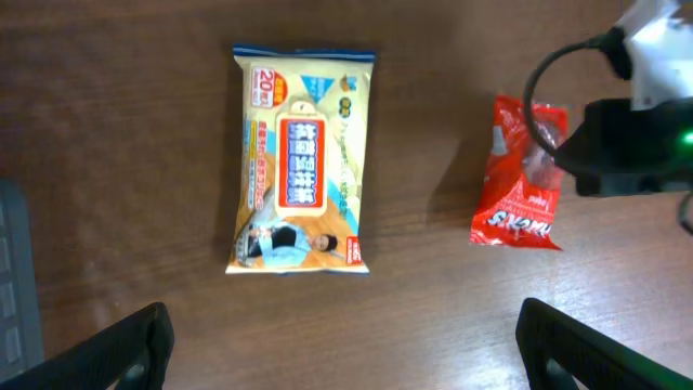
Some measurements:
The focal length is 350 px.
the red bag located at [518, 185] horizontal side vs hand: right
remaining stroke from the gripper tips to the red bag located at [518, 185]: 9.7 in
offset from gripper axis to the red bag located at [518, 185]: right by 6.6 in / down by 2.8 in
